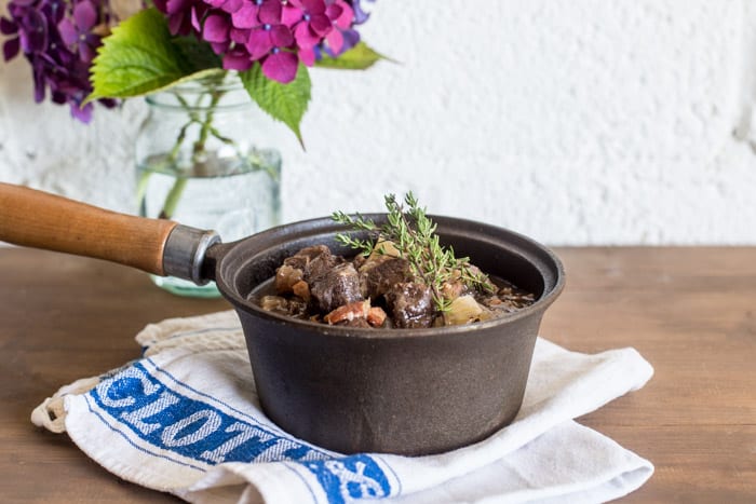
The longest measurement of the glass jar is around 0.15 m.
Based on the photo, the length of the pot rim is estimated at 0.18 m.
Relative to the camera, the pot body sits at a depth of 0.73 m.
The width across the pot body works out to 0.15 m.
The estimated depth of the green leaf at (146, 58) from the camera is 0.92 m.
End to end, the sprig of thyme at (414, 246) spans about 0.10 m.
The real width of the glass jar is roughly 0.10 m.
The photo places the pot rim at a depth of 0.71 m.
